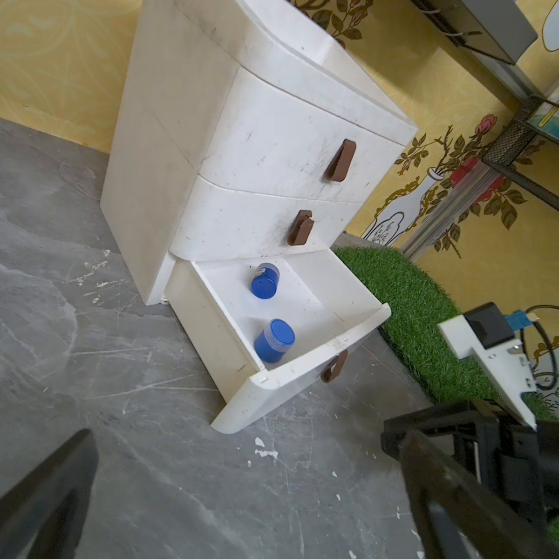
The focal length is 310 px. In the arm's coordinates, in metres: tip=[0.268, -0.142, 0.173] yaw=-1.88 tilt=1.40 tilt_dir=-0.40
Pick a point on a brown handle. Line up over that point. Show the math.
Brown handle: pixel (336, 173)
Going straight down, the gripper lands: below the picture
Offset right in the picture: about 0.085 m
Offset up in the picture: about 0.246 m
Picture right, in the arm's axes = (cos(yaw), sin(yaw)) = (cos(-1.88), sin(-1.88)) = (-0.304, -0.953)
Picture up, in the arm's axes = (-sin(yaw), cos(yaw)) = (0.953, -0.304)
Move = offset right * picture right + offset up * picture up = 0.085 * (-0.304, -0.953) + 0.246 * (0.953, -0.304) = (0.209, -0.156) m
New position = tip + move = (0.268, -0.142) + (0.209, -0.156) = (0.477, -0.298) m
Length of the move = sqrt(0.209^2 + (-0.156)^2) = 0.261 m
Lined up already (within 0.02 m)? 0.261 >= 0.02, so no
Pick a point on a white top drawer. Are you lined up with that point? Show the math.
White top drawer: pixel (277, 138)
Going straight down, the gripper lands: below the picture
Offset right in the picture: about 0.010 m
Offset up in the picture: about 0.203 m
Picture right, in the arm's axes = (cos(yaw), sin(yaw)) = (cos(-1.88), sin(-1.88)) = (-0.304, -0.953)
Picture up, in the arm's axes = (-sin(yaw), cos(yaw)) = (0.953, -0.304)
Move = offset right * picture right + offset up * picture up = 0.010 * (-0.304, -0.953) + 0.203 * (0.953, -0.304) = (0.190, -0.071) m
New position = tip + move = (0.268, -0.142) + (0.190, -0.071) = (0.458, -0.213) m
Length of the move = sqrt(0.190^2 + (-0.071)^2) = 0.203 m
Lined up (within 0.02 m)? 0.203 >= 0.02, so no
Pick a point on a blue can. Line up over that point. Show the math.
Blue can: pixel (274, 340)
Going straight down, the gripper lands: below the picture
Offset right in the picture: about 0.102 m
Offset up in the picture: about 0.176 m
Picture right, in the arm's axes = (cos(yaw), sin(yaw)) = (cos(-1.88), sin(-1.88)) = (-0.304, -0.953)
Picture up, in the arm's axes = (-sin(yaw), cos(yaw)) = (0.953, -0.304)
Move = offset right * picture right + offset up * picture up = 0.102 * (-0.304, -0.953) + 0.176 * (0.953, -0.304) = (0.137, -0.151) m
New position = tip + move = (0.268, -0.142) + (0.137, -0.151) = (0.405, -0.293) m
Length of the move = sqrt(0.137^2 + (-0.151)^2) = 0.204 m
Lined up already (within 0.02 m)? 0.204 >= 0.02, so no
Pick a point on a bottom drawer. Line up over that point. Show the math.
Bottom drawer: pixel (323, 301)
Going straight down, the gripper lands: below the picture
Offset right in the picture: about 0.214 m
Offset up in the picture: about 0.309 m
Picture right, in the arm's axes = (cos(yaw), sin(yaw)) = (cos(-1.88), sin(-1.88)) = (-0.304, -0.953)
Picture up, in the arm's axes = (-sin(yaw), cos(yaw)) = (0.953, -0.304)
Move = offset right * picture right + offset up * picture up = 0.214 * (-0.304, -0.953) + 0.309 * (0.953, -0.304) = (0.229, -0.298) m
New position = tip + move = (0.268, -0.142) + (0.229, -0.298) = (0.497, -0.440) m
Length of the move = sqrt(0.229^2 + (-0.298)^2) = 0.376 m
Lined up already (within 0.02 m)? 0.376 >= 0.02, so no
